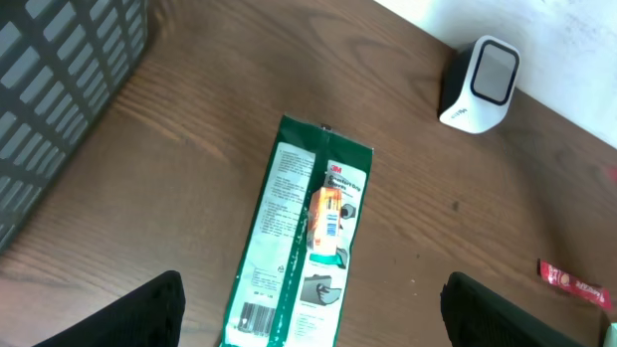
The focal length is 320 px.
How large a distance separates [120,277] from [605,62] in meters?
0.74

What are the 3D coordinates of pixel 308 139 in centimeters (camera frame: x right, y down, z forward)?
(0.1, -4.5, 43.4)

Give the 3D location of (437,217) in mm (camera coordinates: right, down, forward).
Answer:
(192, 65, 478)

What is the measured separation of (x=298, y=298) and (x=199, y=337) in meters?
0.11

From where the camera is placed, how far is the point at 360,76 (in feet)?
1.60

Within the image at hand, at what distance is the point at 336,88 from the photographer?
0.47m

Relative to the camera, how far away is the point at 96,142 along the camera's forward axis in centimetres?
35.6

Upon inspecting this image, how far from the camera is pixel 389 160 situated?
47.3cm

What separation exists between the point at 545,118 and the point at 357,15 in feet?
1.34

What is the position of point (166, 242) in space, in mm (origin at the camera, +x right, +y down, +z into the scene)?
(-157, 76, 357)

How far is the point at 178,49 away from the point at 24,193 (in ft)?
0.78

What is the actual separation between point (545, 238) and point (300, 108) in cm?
46.9

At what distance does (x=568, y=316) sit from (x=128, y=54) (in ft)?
2.38

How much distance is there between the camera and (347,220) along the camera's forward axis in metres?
0.42

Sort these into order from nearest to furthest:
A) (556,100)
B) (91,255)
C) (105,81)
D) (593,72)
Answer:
1. (105,81)
2. (91,255)
3. (593,72)
4. (556,100)

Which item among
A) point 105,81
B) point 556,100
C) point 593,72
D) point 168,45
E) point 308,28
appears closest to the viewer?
point 105,81

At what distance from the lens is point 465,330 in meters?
0.08

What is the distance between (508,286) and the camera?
0.49 m

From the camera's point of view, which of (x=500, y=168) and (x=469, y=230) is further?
(x=500, y=168)

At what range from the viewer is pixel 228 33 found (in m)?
0.43

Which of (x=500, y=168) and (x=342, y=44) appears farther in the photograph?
(x=500, y=168)

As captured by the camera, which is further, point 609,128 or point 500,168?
point 609,128

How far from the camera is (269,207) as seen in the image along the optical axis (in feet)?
1.29
